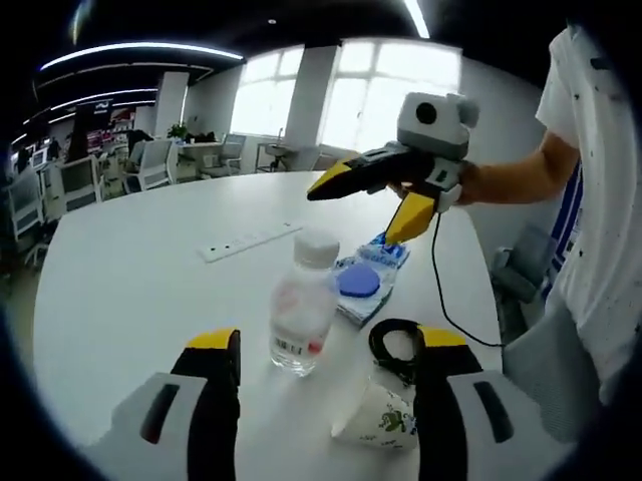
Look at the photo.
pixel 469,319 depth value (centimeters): 34.5
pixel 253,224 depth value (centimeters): 53.7
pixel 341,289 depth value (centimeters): 35.7
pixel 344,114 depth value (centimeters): 250.4
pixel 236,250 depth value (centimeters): 41.6
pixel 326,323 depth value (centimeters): 16.4
